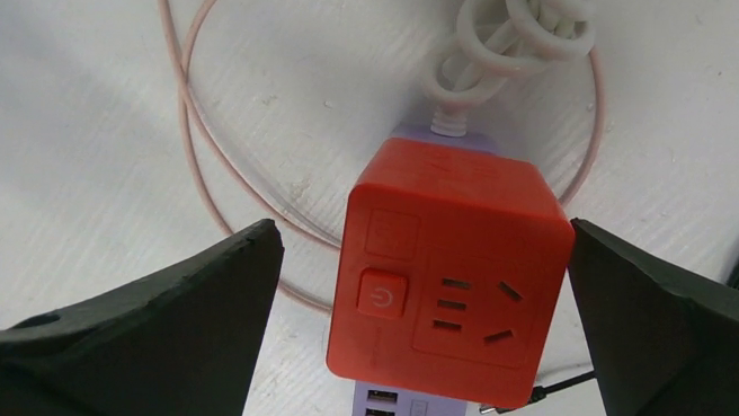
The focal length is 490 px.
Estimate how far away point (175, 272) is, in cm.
9.7
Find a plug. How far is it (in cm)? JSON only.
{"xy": [459, 235], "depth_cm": 12.4}
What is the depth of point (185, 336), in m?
0.090
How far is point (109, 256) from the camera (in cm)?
23.5
